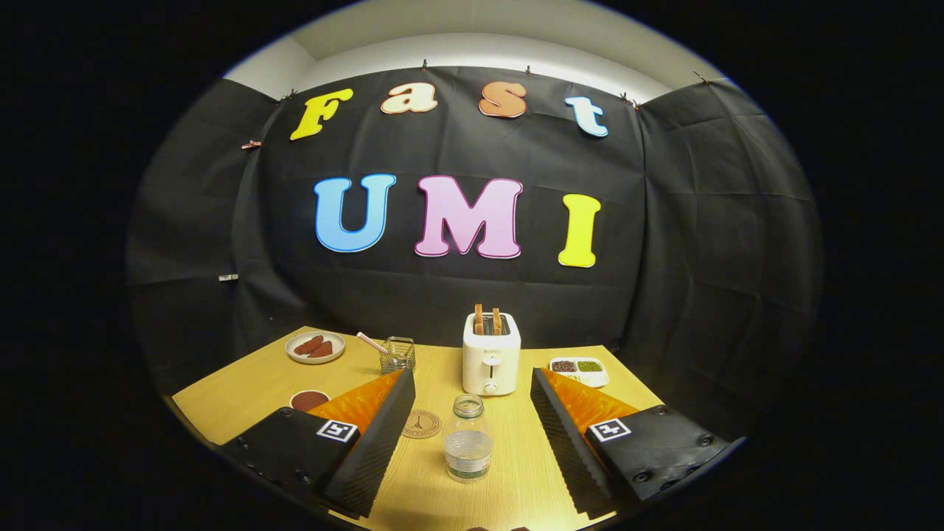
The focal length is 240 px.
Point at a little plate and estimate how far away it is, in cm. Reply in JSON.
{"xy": [306, 336], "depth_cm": 65.3}
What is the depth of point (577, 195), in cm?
77.5
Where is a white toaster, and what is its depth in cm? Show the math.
Position in the image: (490, 351)
Opposite edges: (462, 354), (519, 354)
Apparent size = 519 - 462 = 57 px
Actual size ~ 11.5 cm
Depth = focal length * actual size / apparent size = 240 * 11.5 / 57 = 48.4 cm
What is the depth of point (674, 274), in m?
0.689
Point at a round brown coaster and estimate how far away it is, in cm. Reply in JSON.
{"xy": [424, 425], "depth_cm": 36.3}
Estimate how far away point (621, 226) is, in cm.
80.0
